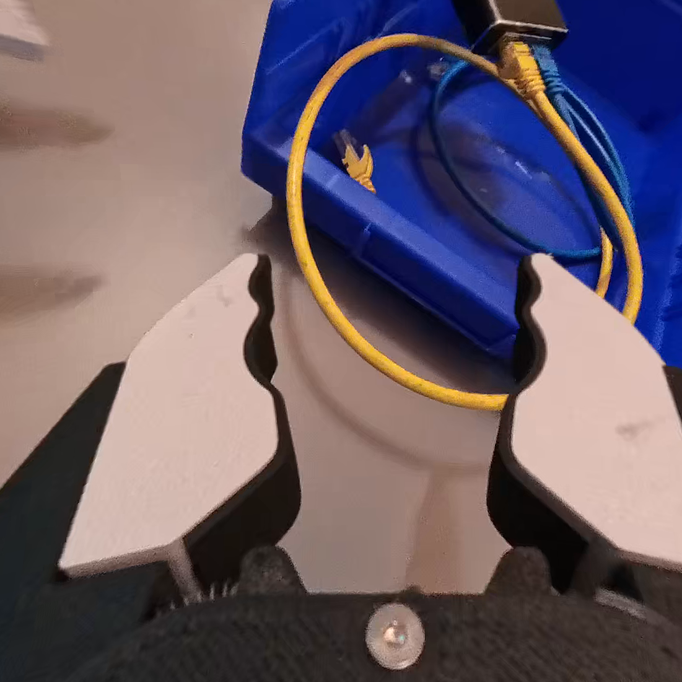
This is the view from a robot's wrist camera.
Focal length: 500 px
Looking at the point at (74,635) and the point at (588,254), what sits nearer the lens is the point at (74,635).
Between the point at (164,567) and the point at (583,56), the lens is nearest to the point at (164,567).
The distance from the camera to the point at (183,104) is 260 mm.
Measured point to point, the point at (164,567) and the point at (183,104) are 254 mm apart.
Taking depth into account, the point at (588,254) and the point at (583,56) are 182 mm apart.
Looking at the point at (448,478) and the point at (196,466), the camera sits closer to the point at (196,466).
